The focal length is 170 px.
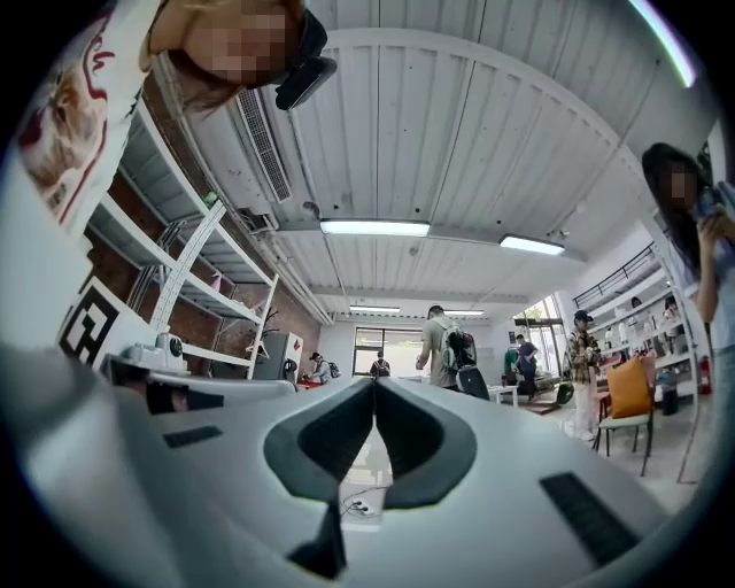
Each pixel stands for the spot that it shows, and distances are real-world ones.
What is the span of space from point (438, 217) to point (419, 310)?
3.363 meters

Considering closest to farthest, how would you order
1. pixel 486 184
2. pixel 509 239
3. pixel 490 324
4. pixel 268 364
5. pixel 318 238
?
1. pixel 486 184
2. pixel 509 239
3. pixel 268 364
4. pixel 318 238
5. pixel 490 324

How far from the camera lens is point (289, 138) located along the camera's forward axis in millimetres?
1291

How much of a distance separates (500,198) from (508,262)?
156.1cm

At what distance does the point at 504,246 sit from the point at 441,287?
6.426 ft

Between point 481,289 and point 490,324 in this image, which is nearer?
point 481,289

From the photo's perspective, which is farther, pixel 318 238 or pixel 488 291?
pixel 488 291

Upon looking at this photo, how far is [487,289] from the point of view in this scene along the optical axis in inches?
147.57

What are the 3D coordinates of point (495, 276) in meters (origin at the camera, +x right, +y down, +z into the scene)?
(2.561, -0.344, 3.200)

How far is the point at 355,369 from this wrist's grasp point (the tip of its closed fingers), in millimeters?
5652

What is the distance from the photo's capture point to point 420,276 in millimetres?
3428

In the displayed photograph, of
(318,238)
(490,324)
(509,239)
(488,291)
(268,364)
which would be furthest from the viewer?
(490,324)

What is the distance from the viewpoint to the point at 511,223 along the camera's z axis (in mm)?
1979

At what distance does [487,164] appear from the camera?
1.382 m

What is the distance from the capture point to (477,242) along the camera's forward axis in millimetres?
2108

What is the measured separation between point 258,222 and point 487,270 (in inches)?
154.28

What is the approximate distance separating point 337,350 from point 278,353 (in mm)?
3215

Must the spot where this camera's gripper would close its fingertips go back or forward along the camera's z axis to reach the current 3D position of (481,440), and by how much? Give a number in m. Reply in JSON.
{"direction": "back", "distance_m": 0.049}

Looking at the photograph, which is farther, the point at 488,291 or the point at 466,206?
the point at 488,291

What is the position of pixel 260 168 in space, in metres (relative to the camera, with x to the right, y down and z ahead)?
(-1.134, -1.248, 1.339)

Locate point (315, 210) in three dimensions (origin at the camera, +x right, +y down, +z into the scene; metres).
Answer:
(-0.596, -0.843, 1.642)

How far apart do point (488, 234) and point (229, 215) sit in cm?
351.2

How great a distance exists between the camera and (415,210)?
2.059 metres

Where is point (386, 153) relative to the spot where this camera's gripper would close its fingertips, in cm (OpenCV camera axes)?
(13.8, -143.6, 134.4)

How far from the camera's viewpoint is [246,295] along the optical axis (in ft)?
7.272

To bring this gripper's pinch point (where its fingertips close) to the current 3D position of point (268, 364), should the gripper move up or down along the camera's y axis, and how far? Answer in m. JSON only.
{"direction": "down", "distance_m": 0.984}

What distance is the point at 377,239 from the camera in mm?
2586
